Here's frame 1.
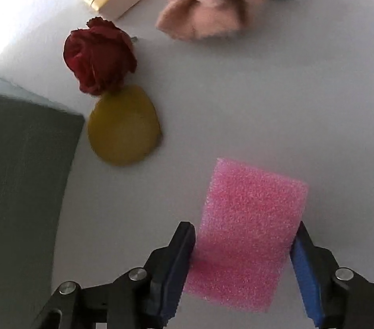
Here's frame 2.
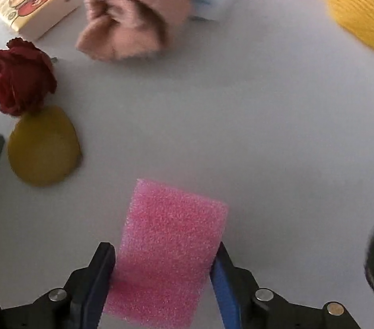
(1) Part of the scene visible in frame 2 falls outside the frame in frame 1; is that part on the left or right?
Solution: right
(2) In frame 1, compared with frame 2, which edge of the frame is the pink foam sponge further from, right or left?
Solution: left
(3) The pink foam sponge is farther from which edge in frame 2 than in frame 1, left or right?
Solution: right
